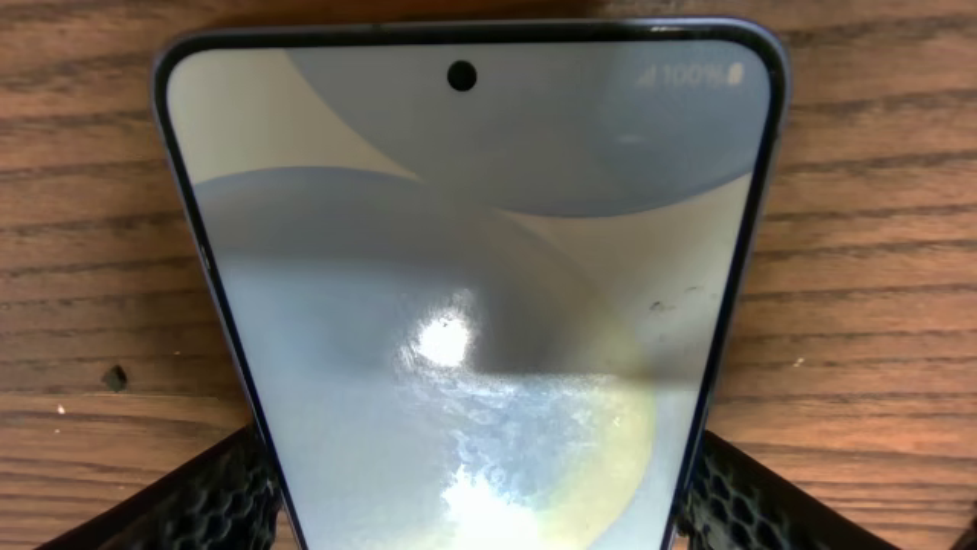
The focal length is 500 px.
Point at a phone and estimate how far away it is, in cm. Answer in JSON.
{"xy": [473, 185], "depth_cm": 6.4}
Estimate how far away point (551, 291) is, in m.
0.071
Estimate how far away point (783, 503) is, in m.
0.066
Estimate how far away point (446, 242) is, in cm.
6.7
